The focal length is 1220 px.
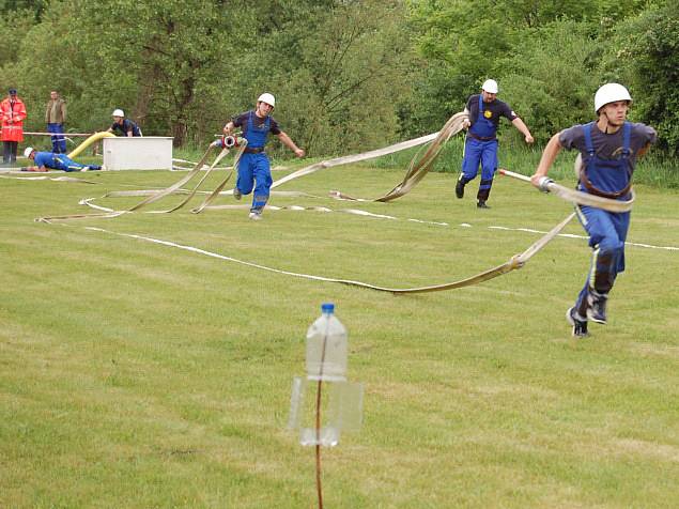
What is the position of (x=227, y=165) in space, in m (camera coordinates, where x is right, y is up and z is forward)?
(-3.14, 2.50, 34.12)

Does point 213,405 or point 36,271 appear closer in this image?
point 213,405

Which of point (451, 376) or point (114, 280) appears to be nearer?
point (451, 376)

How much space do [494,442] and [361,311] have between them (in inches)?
158

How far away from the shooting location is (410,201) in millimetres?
22516

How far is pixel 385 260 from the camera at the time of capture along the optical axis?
13.9 m

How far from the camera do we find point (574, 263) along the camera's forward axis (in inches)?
533

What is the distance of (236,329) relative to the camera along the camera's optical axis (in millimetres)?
9398

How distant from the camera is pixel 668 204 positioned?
2178cm

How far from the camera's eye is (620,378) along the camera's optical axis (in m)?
7.89

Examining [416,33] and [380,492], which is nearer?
[380,492]

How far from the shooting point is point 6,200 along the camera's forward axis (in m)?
22.2

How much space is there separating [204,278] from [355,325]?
275 centimetres

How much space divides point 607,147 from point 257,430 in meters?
4.02

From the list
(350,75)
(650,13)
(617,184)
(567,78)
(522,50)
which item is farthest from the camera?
(350,75)

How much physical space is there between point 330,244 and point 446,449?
9279 millimetres

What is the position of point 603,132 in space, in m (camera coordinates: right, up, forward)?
(1.99, 0.92, 9.18)

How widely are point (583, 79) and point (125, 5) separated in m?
20.9

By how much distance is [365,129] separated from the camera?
52750 millimetres

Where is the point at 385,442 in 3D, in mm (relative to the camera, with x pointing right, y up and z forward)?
(238, -973, 6328)

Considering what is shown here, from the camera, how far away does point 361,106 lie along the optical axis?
52.0 metres

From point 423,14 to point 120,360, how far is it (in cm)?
4821

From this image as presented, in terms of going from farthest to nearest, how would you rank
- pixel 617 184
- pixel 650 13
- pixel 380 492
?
pixel 650 13 > pixel 617 184 > pixel 380 492
